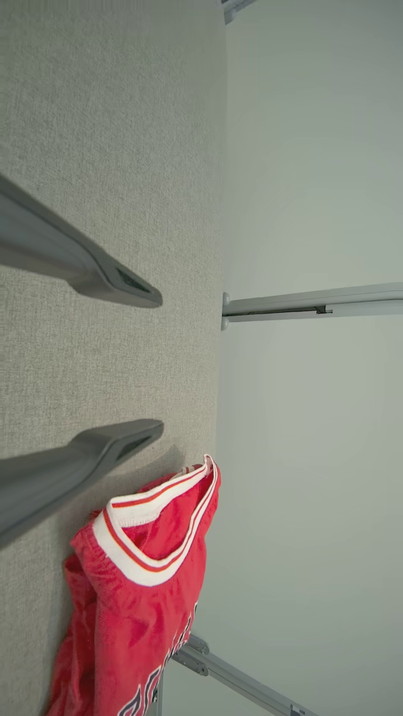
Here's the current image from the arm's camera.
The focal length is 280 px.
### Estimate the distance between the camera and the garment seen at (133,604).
about 19.9 cm

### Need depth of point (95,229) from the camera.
about 22.4 cm

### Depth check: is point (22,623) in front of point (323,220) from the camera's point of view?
yep

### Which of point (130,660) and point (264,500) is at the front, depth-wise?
point (130,660)

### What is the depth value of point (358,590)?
about 59.5 cm

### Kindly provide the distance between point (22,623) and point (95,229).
about 29.8 cm

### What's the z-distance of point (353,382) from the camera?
about 62.7 cm

